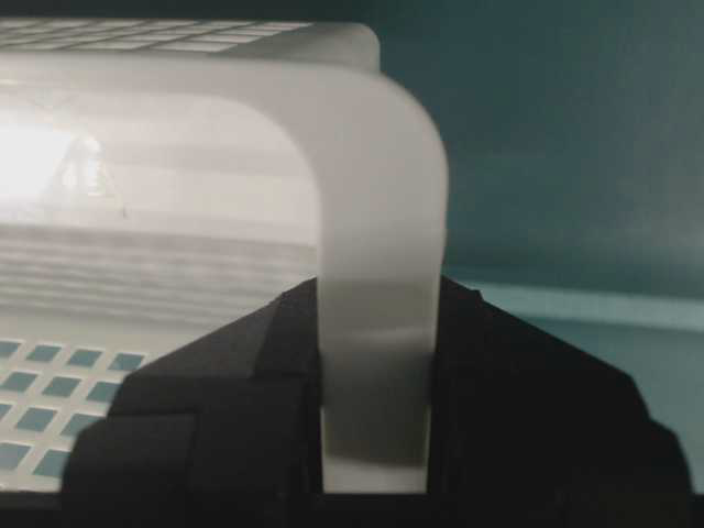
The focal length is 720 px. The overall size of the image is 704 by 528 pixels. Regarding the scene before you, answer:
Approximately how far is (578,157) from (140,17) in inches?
6.06

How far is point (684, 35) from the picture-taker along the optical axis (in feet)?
0.709

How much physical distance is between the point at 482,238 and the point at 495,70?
60 millimetres

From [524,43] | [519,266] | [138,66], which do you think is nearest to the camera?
[138,66]

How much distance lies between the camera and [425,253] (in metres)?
0.107

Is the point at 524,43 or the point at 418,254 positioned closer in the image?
the point at 418,254

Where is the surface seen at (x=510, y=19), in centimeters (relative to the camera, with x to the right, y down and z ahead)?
(5.1, -7.9, 22.2)

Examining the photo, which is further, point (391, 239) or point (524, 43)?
point (524, 43)

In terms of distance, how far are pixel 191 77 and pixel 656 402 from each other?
24.3 centimetres

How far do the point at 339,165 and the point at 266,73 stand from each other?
0.053ft

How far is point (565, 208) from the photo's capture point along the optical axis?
0.248 m

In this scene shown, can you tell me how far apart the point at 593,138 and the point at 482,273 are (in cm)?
6.2

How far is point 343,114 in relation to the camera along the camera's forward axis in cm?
10.0

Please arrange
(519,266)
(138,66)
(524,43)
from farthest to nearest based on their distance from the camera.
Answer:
(519,266), (524,43), (138,66)

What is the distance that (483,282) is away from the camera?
0.268m

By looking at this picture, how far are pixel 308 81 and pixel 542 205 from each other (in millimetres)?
168

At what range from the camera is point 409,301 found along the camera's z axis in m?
0.111

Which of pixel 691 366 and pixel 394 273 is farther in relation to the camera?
pixel 691 366

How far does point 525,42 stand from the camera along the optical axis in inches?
8.83

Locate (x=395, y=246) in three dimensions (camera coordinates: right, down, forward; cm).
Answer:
(0.7, -0.4, 10.7)

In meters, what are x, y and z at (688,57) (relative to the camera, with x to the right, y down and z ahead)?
(0.104, -0.066, 0.219)

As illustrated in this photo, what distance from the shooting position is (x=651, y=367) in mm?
274

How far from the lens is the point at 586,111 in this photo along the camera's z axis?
23.1 cm
